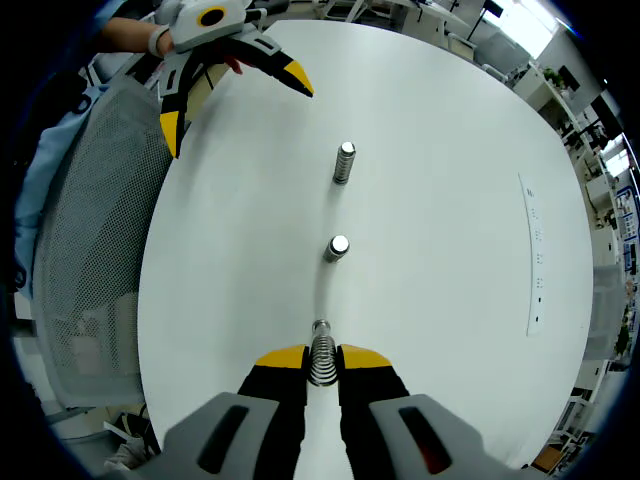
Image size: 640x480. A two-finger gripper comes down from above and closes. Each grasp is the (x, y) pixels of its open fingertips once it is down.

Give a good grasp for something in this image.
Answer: [[317, 240], [352, 263]]

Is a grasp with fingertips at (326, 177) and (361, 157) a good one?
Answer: Yes

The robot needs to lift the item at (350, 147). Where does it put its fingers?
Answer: [[324, 161], [361, 171]]

